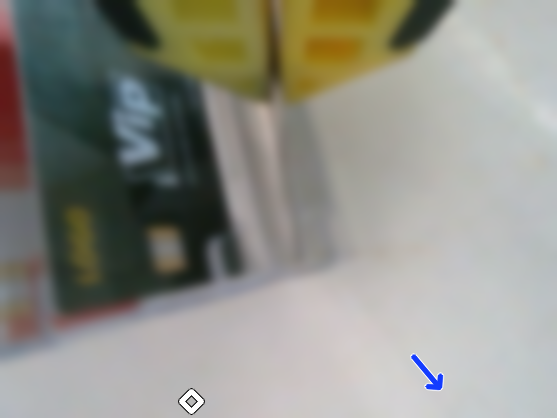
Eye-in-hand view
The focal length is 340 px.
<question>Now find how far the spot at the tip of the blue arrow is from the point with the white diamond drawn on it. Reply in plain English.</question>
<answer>Somewhere around 9.0 centimeters.</answer>
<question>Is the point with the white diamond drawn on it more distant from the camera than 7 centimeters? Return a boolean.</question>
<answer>True</answer>
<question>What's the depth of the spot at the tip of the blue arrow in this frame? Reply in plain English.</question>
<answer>11.3 centimeters from the camera.</answer>
